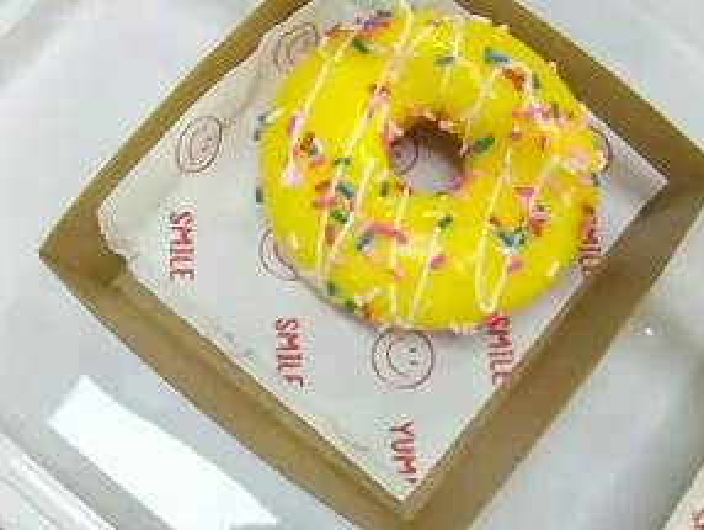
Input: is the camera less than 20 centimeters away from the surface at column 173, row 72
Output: nope
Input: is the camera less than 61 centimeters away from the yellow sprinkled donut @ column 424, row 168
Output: yep
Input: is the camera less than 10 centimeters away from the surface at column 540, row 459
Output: nope
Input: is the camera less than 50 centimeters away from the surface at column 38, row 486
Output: yep
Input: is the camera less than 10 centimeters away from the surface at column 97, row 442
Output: nope
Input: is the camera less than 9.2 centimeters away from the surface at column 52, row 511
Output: nope
